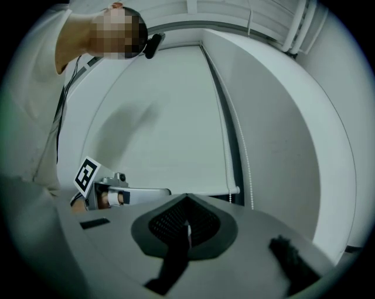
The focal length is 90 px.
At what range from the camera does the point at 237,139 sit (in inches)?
11.74

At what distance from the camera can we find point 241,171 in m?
0.268

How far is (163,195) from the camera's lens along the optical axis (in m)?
0.134

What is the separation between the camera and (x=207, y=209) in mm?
69

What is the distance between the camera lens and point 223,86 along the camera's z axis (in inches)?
14.24
